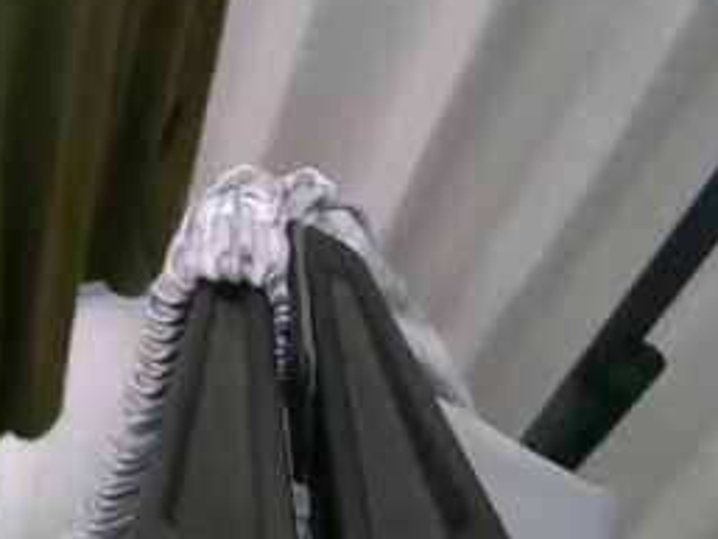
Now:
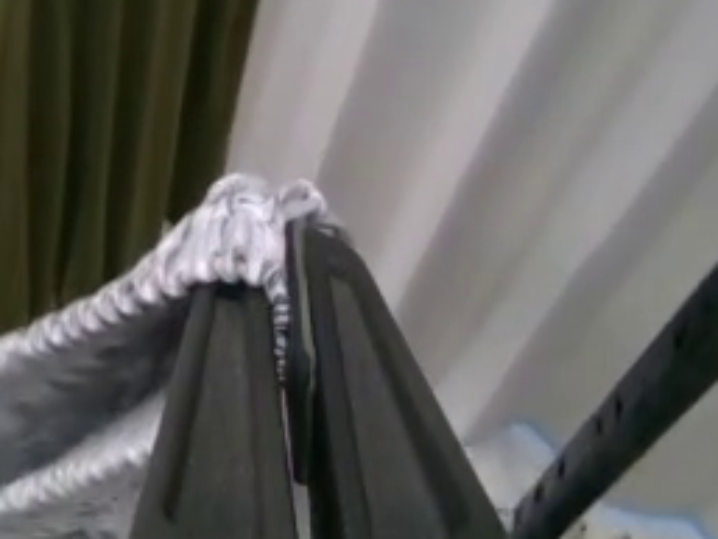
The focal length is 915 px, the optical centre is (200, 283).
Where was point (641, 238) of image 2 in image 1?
[554, 279]
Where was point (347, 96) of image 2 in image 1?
[272, 147]
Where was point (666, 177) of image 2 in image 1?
[574, 221]
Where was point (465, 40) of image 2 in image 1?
[382, 93]
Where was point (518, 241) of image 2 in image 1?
[439, 284]
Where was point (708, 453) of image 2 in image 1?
[626, 483]
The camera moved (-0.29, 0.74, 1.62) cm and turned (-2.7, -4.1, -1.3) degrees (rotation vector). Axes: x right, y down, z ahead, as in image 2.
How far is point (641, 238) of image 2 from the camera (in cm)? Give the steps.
Match in image 1: (554, 279)
Lens distortion: small
Without the rotation = (554, 279) rotated by (2.7, 4.1, 1.3) degrees = (633, 244)
Parallax in x = 633 - 641 = -8 px, too small to triangulate
Depth by eye: about 107.0 cm
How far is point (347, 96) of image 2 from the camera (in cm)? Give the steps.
Match in image 1: (272, 147)
Lens distortion: small
Without the rotation = (272, 147) rotated by (2.7, 4.1, 1.3) degrees = (343, 104)
Parallax in y = 104 - 96 = 8 px, too small to triangulate
Depth by eye: about 116.3 cm
